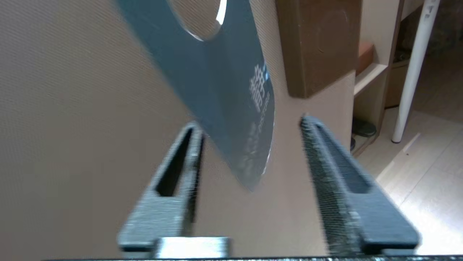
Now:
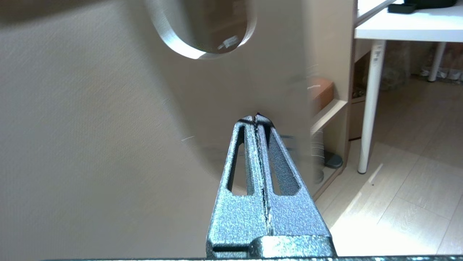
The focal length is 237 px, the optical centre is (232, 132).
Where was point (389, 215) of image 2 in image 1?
[424, 185]
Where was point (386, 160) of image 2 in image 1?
[424, 129]
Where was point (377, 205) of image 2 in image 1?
[411, 175]
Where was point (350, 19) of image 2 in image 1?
out of view
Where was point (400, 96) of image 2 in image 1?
[446, 61]
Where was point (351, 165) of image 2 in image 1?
[384, 134]
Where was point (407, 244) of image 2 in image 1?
[442, 213]
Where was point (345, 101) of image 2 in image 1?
[385, 65]
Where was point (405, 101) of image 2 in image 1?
[452, 66]
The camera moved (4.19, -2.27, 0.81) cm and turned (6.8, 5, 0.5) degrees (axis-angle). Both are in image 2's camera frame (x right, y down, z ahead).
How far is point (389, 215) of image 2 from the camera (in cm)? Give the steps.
Same point in image 1: (424, 185)
Lens distortion: small
With the camera's turn undone = (424, 185) rotated by (-6.8, -5, -0.5) degrees = (398, 209)
Shift in x = 398 − 389 = 9 px, too small to triangulate
Depth ≈ 101.2 cm
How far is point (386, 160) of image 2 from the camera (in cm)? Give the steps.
Same point in image 1: (424, 129)
Lens distortion: small
With the camera's turn undone = (424, 129) rotated by (-6.8, -5, -0.5) degrees = (393, 155)
Shift in x = 393 − 386 = 7 px, too small to triangulate
Depth ≈ 122.7 cm
